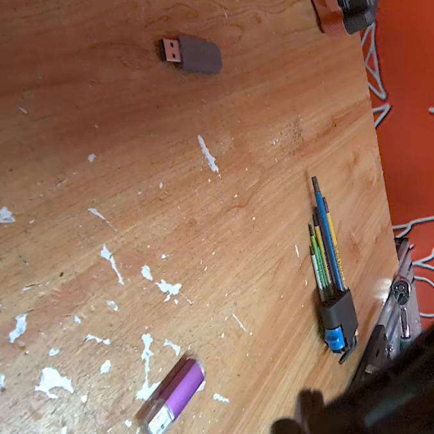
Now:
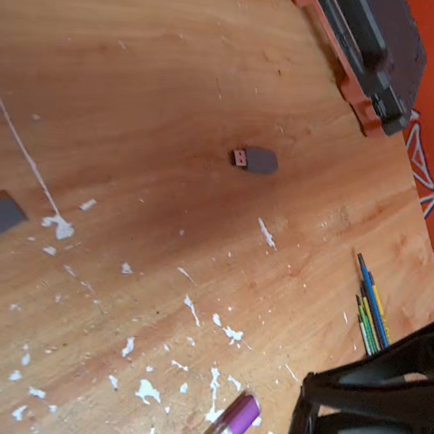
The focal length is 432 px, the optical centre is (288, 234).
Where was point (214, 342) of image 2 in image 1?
[144, 302]
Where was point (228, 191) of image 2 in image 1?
[156, 98]
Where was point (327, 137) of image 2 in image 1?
[280, 30]
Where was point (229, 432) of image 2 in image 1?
[167, 408]
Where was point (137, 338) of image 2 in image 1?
[32, 313]
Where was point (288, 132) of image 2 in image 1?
[233, 18]
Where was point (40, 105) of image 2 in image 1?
out of view
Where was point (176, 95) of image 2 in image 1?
out of view
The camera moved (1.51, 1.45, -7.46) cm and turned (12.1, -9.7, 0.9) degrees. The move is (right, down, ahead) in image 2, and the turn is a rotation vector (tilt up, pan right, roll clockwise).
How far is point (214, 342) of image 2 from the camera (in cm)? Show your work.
In image 1: (144, 302)
Lens distortion: small, but non-square pixels can throw off triangulation
Depth by eye: about 31.7 cm
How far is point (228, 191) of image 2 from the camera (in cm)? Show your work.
In image 1: (156, 98)
Lens distortion: small, but non-square pixels can throw off triangulation
Depth by eye: about 35.5 cm
